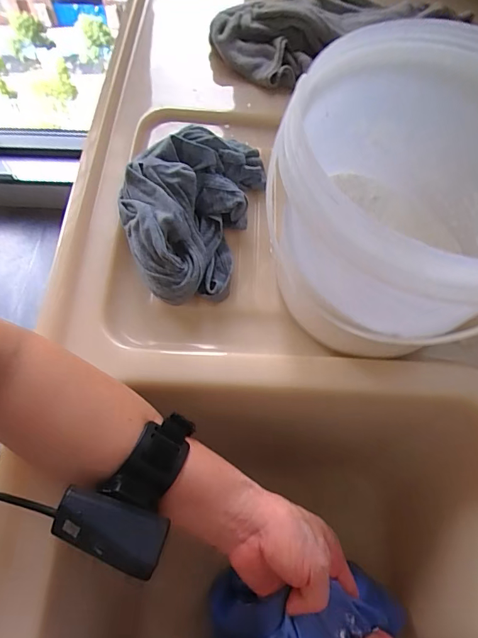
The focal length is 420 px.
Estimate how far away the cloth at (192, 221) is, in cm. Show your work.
Endpoints: (189, 125), (189, 299)
True size ≈ 17.4 cm
Size in the image = 299 − 125 = 174 px
Distance = focal length × true size ÷ size in the image = 420 × 17.4 ÷ 174 = 42.0 cm
